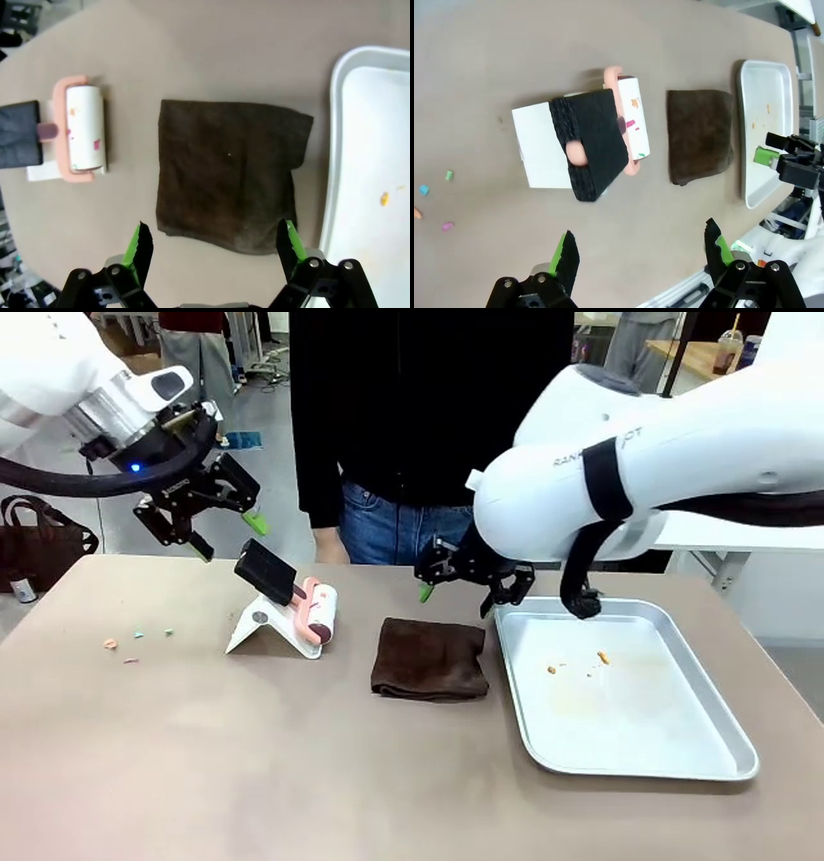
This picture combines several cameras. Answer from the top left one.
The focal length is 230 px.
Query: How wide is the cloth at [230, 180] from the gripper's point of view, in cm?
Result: 15.4
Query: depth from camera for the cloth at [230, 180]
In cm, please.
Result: 24.6
